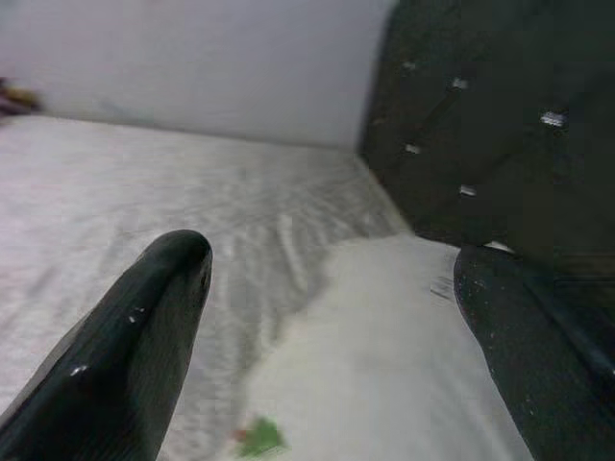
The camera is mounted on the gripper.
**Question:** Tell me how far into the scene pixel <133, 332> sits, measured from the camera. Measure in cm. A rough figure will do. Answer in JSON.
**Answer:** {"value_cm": 6}

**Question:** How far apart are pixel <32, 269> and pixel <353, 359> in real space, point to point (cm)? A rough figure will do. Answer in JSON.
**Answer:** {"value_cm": 55}

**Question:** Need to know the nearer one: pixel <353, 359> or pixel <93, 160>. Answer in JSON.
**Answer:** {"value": "pixel <353, 359>"}

